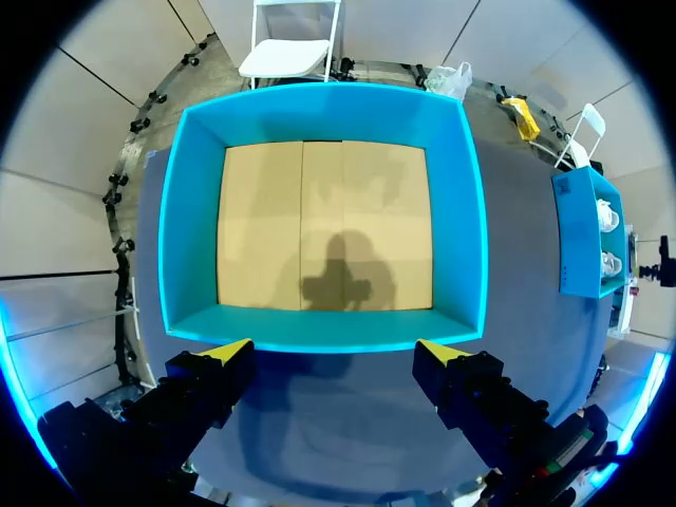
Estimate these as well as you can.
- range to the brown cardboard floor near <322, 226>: 0.339 m
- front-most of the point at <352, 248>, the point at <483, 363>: the point at <483, 363>
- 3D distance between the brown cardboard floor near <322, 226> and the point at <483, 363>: 0.300 m
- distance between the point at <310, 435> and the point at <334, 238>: 0.389 m
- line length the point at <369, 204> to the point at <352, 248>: 0.075 m
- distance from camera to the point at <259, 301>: 0.337 m
